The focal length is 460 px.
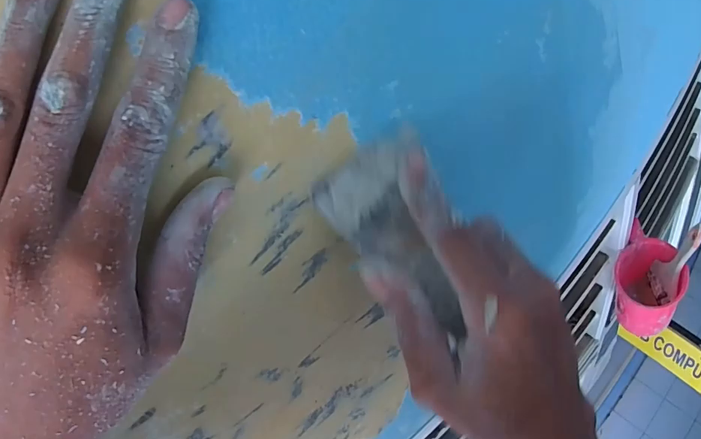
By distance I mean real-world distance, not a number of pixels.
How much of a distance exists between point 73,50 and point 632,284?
2.930 feet

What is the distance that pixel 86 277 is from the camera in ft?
0.363

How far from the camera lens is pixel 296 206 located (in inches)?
8.43

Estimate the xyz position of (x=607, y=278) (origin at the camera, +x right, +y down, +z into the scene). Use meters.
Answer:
(0.480, 0.098, 0.755)

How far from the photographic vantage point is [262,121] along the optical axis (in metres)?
0.185

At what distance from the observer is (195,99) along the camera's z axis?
0.533 ft

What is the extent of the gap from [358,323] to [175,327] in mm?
146

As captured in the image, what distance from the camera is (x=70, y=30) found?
0.361 ft

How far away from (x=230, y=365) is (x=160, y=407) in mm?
43

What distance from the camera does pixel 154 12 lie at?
0.137 meters

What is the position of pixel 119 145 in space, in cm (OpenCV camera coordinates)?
(-6.8, -2.3, 12.4)

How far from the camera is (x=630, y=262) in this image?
2.325ft

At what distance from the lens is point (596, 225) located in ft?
1.723

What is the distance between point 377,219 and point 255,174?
6.5 centimetres

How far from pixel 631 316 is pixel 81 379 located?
802 mm

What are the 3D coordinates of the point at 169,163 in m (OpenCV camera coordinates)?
(-0.068, -0.022, 0.166)

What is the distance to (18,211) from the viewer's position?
0.338ft
